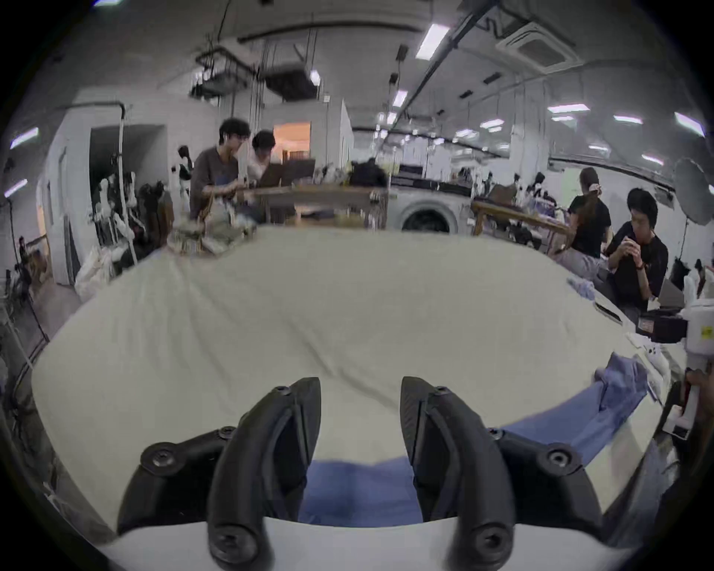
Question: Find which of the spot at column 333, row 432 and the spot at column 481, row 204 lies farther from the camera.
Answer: the spot at column 481, row 204

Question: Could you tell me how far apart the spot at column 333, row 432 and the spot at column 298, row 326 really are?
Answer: 188 mm

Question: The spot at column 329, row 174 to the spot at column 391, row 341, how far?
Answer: 1297 mm

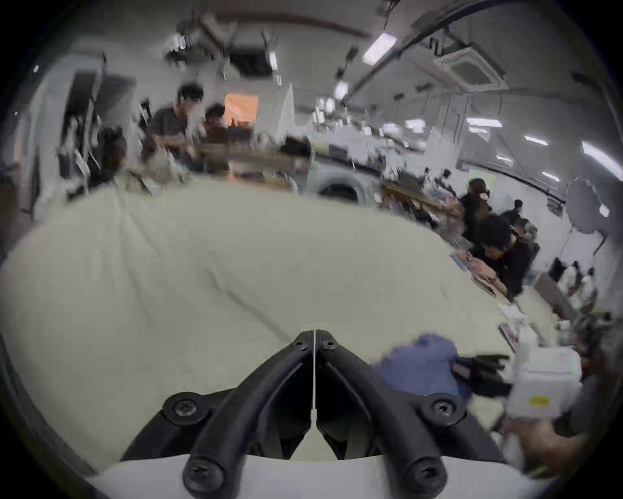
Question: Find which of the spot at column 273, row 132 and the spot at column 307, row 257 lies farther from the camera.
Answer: the spot at column 273, row 132

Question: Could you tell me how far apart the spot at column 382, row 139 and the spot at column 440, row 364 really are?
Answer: 9025 mm

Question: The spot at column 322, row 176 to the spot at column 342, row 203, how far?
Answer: 389 mm

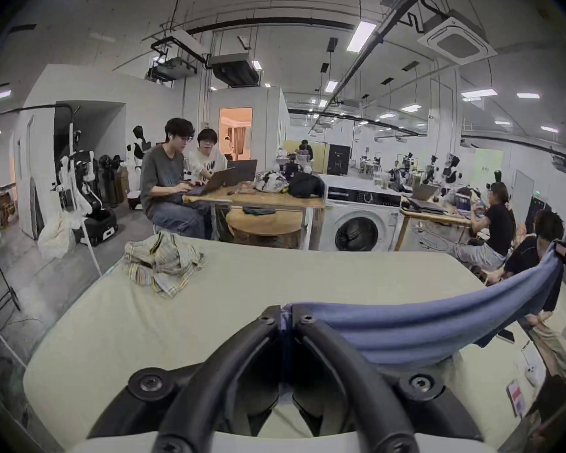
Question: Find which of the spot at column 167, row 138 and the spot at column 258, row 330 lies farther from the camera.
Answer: the spot at column 167, row 138

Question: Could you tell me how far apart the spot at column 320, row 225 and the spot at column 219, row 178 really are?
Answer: 804 mm

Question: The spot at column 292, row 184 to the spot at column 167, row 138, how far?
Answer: 1071 mm

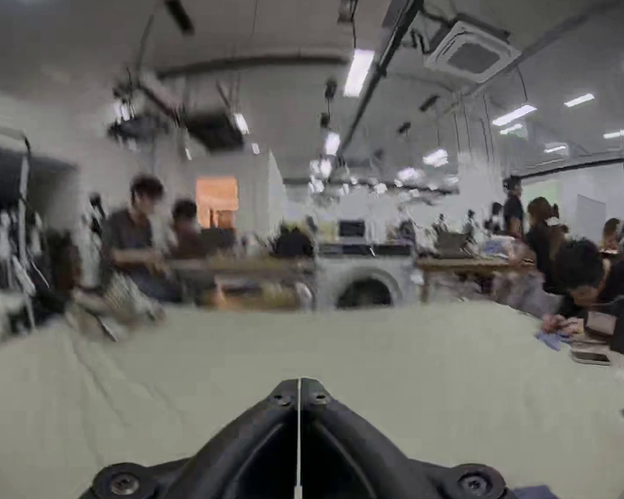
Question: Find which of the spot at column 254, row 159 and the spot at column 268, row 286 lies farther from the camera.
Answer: the spot at column 254, row 159

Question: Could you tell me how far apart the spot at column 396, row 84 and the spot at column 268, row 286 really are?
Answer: 6495 mm

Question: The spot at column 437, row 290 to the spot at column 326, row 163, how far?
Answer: 5273 mm

